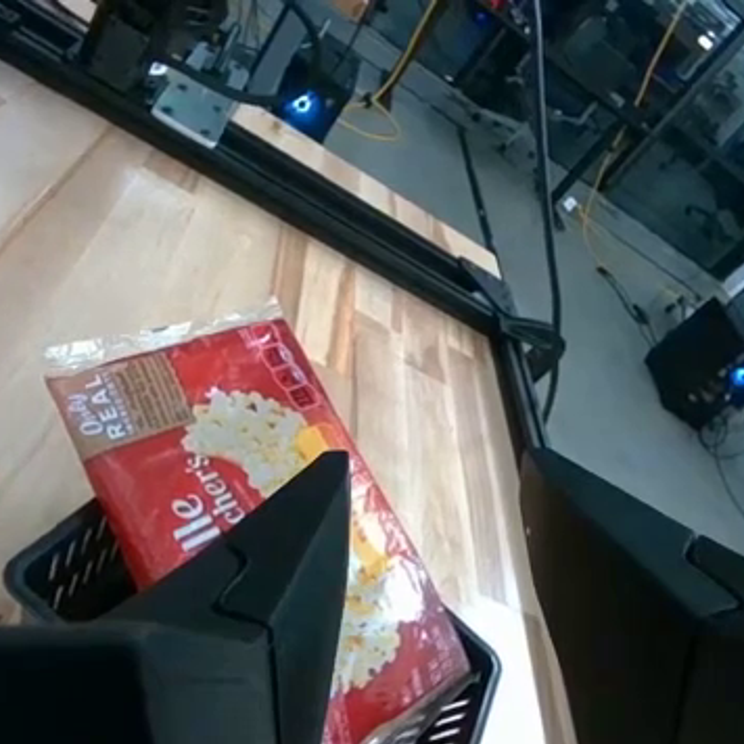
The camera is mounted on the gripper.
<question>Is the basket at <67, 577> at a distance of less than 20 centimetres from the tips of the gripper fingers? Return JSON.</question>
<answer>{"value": true}</answer>
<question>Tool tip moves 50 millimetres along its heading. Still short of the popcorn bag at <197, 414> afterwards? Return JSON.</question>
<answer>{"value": true}</answer>
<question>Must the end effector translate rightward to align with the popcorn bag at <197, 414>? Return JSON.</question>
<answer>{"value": false}</answer>
